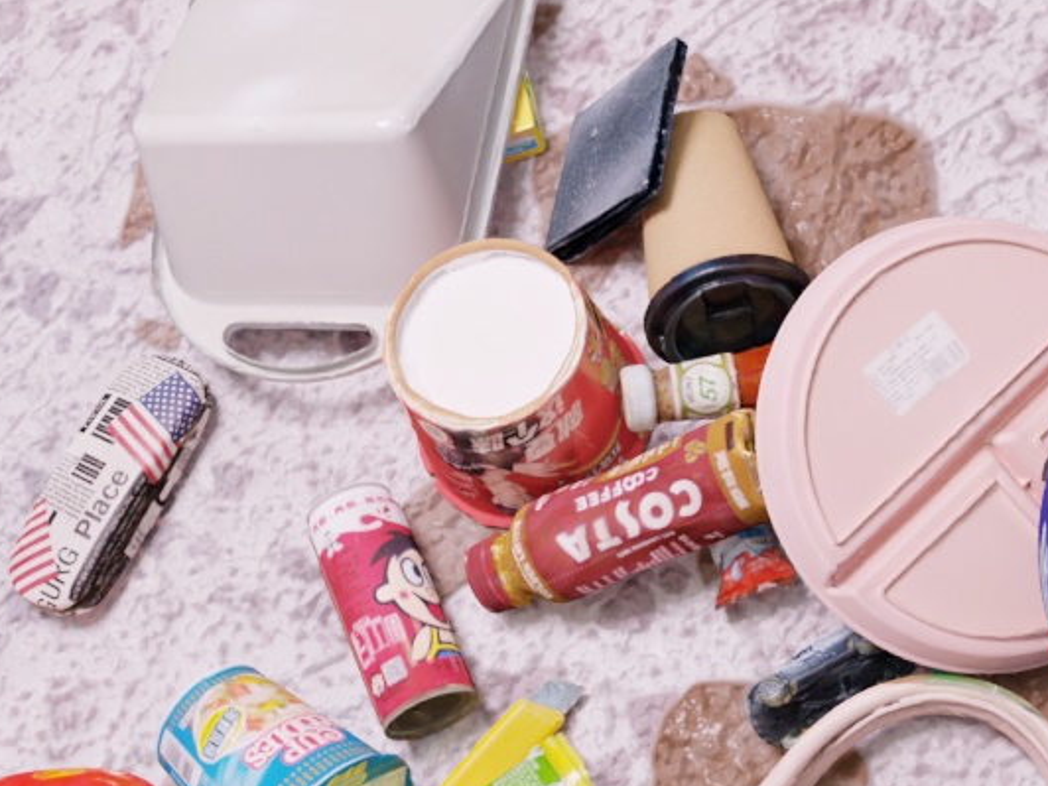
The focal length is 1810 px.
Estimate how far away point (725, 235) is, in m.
0.94
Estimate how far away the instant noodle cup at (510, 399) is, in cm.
96.3
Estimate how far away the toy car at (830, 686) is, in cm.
90.5
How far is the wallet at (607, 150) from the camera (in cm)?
100.7
